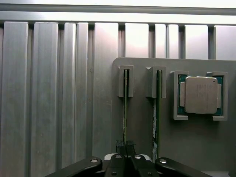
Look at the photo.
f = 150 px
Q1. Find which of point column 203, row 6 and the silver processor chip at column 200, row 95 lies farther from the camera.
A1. point column 203, row 6

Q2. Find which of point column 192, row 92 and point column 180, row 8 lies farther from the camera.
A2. point column 180, row 8

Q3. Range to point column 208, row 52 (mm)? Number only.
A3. 190

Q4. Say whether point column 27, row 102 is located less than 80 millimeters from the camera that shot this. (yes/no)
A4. no

